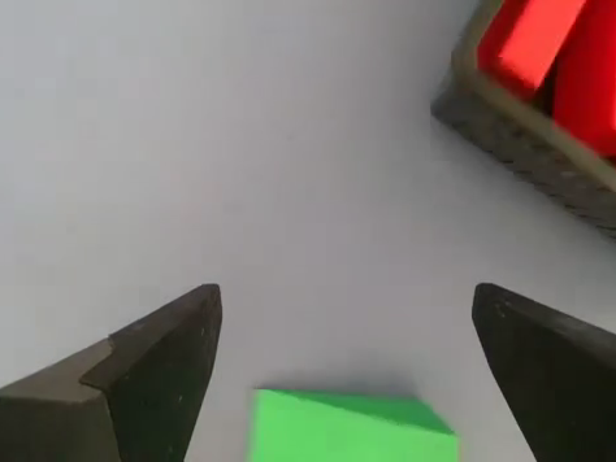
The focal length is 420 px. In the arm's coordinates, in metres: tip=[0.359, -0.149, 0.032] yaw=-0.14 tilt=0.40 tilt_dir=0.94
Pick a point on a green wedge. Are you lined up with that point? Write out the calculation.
Green wedge: at (351, 426)
Going straight down, the gripper lands at: (316, 287)
Offset right in the image ≈ 0.007 m
Offset up in the image ≈ -0.041 m
Image right, in the arm's axes = (cos(yaw), sin(yaw)) = (cos(-0.14), sin(-0.14)) = (0.990, -0.140)
Image up, in the arm's axes = (-sin(yaw), cos(yaw)) = (0.140, 0.990)
Move = offset right × image right + offset up × image up = 0.007 × (0.990, -0.140) + (-0.041) × (0.140, 0.990) = (0.001, -0.042) m
New position = tip + move = (0.359, -0.149) + (0.001, -0.042) = (0.360, -0.191) m
Distance to move = √(0.001² + (-0.042)²) = 0.042 m
Lined up (within 0.02 m)? 0.042 ≥ 0.02, so no
